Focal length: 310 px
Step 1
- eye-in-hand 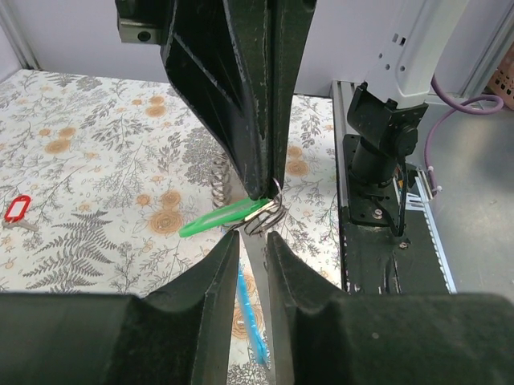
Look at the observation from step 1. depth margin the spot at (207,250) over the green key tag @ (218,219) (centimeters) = 25.6
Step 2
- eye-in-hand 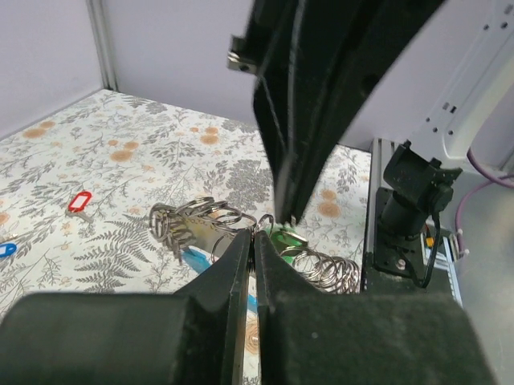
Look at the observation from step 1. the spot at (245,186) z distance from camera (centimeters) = 13.9
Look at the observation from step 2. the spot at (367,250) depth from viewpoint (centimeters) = 47.5
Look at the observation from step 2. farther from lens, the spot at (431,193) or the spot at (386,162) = spot at (386,162)
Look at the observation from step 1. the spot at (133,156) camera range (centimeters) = 51.5
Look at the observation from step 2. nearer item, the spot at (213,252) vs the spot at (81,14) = spot at (213,252)
